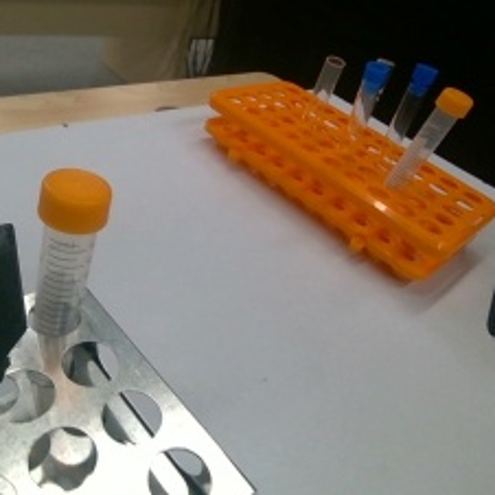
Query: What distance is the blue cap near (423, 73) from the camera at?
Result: Around 35.7 cm
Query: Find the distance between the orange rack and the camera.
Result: Around 40.5 cm
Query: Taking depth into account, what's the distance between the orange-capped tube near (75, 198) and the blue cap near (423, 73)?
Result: Around 31.8 cm
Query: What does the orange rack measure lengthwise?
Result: Around 23.8 cm
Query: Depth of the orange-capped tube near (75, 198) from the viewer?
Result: Around 13.7 cm
